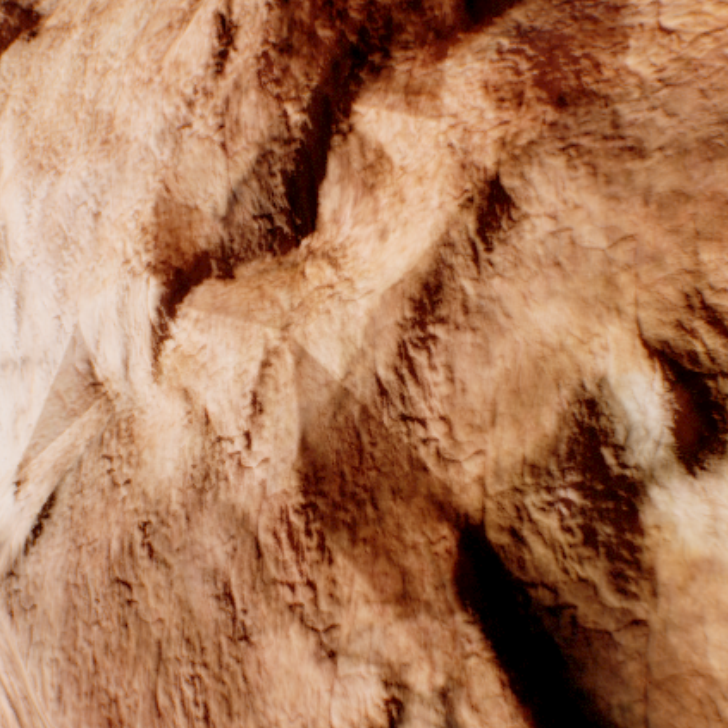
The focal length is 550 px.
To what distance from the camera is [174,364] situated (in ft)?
10.8

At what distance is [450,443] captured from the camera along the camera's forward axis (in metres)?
2.43

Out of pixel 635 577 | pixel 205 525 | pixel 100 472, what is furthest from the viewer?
pixel 100 472

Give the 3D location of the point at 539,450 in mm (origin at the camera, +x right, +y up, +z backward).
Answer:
(708, -358, -2259)

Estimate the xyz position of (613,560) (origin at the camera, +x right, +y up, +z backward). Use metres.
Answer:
(0.93, -0.74, -2.07)

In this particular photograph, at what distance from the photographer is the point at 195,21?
3806 millimetres

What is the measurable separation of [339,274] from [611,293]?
128cm

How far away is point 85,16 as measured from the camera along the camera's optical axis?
227 inches

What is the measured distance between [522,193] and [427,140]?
28.6 inches

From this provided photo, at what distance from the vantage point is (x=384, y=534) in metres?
2.42

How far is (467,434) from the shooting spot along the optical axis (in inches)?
93.9

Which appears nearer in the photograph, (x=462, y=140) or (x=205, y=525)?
(x=462, y=140)

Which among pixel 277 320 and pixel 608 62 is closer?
pixel 608 62

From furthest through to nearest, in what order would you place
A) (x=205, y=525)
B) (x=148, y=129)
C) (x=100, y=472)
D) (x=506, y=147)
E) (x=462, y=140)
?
(x=148, y=129) → (x=100, y=472) → (x=205, y=525) → (x=462, y=140) → (x=506, y=147)

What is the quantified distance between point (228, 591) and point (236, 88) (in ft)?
9.49

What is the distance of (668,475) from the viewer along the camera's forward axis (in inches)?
79.9

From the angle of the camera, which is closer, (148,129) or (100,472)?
(100,472)

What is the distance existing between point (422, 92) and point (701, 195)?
1.53 m

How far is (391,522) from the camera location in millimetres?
2447

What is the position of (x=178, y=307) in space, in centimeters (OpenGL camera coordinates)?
(-113, 33, -329)

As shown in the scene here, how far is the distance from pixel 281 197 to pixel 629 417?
88.5 inches

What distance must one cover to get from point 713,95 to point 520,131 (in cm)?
68

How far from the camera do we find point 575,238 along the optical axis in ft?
6.69
